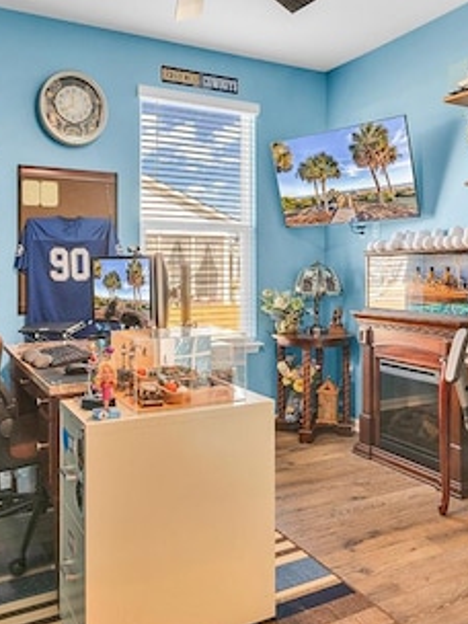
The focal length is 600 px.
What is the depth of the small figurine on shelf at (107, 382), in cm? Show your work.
Edges: (106, 356), (106, 409)
Physical size ≈ 18.7 cm
Size in the image = 409 - 356 = 53 px
Depth = focal length · physical size / size in the image = 600 · 18.7 / 53 = 211.7 cm
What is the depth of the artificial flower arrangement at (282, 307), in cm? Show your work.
Edges: (260, 309), (305, 309)
Physical size ≈ 34.7 cm
Size in the image = 305 - 260 = 45 px
Depth = focal length · physical size / size in the image = 600 · 34.7 / 45 = 462.7 cm
